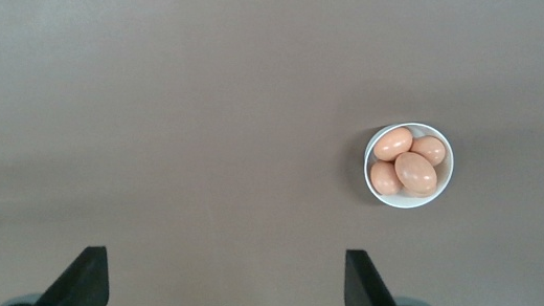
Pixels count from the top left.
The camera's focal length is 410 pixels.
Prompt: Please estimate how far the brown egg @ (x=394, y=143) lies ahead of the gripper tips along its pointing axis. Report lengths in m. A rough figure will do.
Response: About 0.37 meters.

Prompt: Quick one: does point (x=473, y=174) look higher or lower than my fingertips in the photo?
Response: Point (x=473, y=174) is higher in the photo.

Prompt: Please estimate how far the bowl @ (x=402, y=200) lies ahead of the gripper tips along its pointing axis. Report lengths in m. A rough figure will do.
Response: About 0.37 meters.

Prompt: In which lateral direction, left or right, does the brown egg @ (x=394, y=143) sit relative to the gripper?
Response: The answer is right.

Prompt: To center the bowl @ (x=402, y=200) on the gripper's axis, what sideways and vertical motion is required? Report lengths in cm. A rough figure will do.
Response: You'd move 21 centimeters to the right and 10 centimeters down.

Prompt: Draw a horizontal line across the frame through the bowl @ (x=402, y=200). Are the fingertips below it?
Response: Yes.

